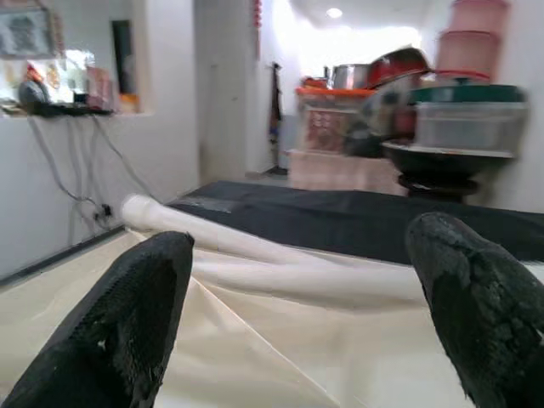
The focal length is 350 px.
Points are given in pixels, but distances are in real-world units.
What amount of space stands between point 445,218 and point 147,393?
80 mm

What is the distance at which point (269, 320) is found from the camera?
306 millimetres

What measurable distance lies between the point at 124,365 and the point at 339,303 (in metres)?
0.276

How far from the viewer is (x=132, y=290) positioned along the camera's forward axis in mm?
69

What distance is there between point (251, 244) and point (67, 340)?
0.346 m

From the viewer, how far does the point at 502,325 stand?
0.064m

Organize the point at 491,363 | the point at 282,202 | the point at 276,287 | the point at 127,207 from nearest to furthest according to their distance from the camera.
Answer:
1. the point at 491,363
2. the point at 276,287
3. the point at 127,207
4. the point at 282,202

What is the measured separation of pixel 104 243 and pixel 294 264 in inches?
9.94

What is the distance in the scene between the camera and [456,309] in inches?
2.96

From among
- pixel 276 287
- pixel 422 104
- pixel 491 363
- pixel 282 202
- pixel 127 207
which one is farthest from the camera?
pixel 422 104

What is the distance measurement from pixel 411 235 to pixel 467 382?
38 mm

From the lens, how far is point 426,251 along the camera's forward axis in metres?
0.088

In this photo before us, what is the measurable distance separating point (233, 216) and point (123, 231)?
19.3 cm

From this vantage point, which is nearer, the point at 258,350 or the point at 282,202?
the point at 258,350

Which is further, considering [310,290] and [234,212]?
[234,212]

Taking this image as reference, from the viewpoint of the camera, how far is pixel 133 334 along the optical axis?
0.067 metres

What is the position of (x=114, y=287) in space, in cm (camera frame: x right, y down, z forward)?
(-3.0, 1.7, 6.8)

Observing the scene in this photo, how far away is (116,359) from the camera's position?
0.207ft

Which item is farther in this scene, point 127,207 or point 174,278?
point 127,207

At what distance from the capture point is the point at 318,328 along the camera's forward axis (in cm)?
29.8

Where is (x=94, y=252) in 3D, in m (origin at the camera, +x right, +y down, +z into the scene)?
(-0.212, 0.061, 0.422)

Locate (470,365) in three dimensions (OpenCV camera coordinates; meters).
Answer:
(0.041, 0.033, 0.071)

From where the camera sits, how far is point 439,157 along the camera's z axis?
98.1 centimetres
